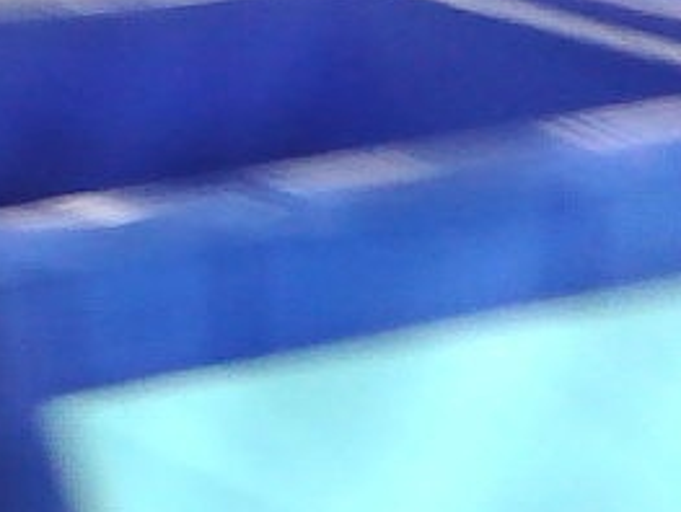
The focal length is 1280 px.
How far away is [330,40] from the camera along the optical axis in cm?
88.5

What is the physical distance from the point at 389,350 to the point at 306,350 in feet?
0.100

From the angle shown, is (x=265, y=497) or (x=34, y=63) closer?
(x=265, y=497)

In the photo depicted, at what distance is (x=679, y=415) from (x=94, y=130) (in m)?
0.442

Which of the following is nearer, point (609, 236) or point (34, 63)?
point (609, 236)

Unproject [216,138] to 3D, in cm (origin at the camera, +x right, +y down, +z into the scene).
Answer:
(-8.4, -8.0, 86.2)

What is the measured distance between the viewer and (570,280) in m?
0.520

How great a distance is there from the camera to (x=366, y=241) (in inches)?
18.51

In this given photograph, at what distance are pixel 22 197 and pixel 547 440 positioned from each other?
0.437 m

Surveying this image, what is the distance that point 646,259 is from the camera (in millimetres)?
538

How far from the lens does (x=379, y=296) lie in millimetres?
482

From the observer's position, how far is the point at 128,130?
2.721 feet

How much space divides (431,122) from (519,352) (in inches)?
14.92

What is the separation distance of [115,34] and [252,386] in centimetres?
43.7

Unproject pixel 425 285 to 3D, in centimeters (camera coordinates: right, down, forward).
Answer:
(3.2, 1.1, 49.0)

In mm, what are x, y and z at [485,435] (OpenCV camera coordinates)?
(53, 68, 493)

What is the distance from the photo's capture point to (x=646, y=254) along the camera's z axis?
1.762 ft

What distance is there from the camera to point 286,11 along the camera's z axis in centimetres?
85.4

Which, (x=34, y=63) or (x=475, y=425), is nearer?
(x=475, y=425)

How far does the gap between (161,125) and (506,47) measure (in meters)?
0.230

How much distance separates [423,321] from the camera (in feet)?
1.627
